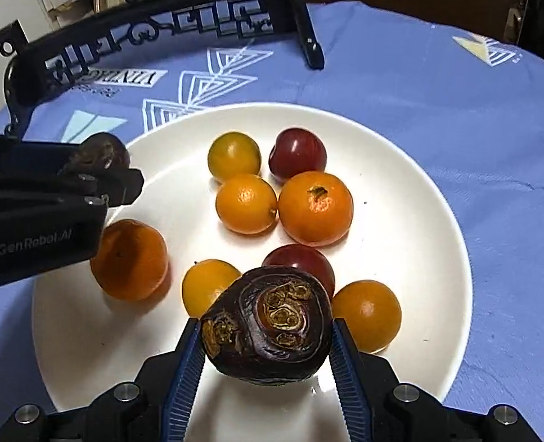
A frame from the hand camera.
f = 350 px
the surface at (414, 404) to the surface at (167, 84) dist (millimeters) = 374
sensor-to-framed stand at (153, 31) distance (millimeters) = 350
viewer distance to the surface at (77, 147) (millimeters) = 162
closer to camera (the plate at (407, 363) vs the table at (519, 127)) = plate
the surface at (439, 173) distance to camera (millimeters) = 241
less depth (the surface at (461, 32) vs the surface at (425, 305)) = surface at (425, 305)
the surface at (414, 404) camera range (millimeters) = 67
